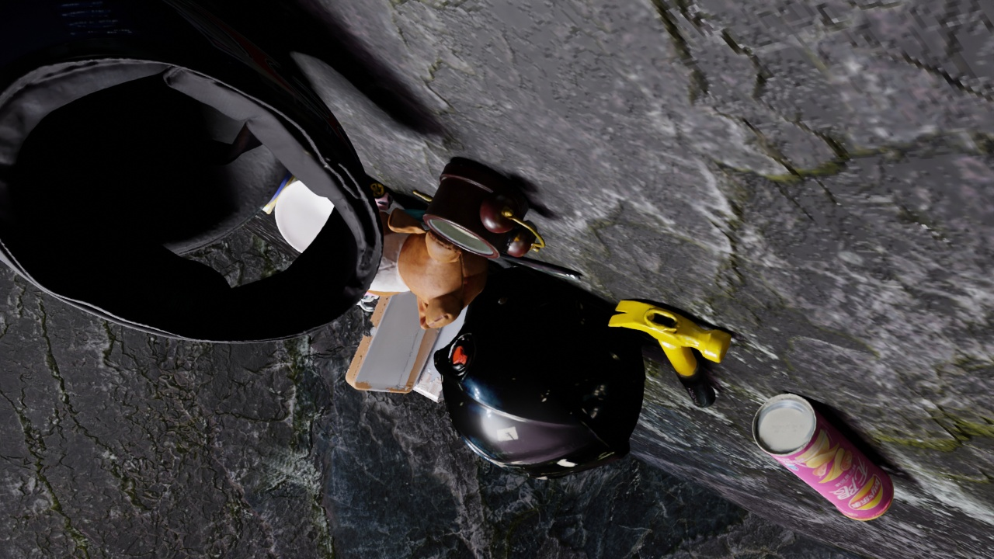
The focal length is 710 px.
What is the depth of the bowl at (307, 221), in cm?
95.9
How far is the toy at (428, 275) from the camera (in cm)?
81.8
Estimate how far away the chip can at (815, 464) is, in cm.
79.4
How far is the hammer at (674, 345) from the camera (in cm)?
80.5
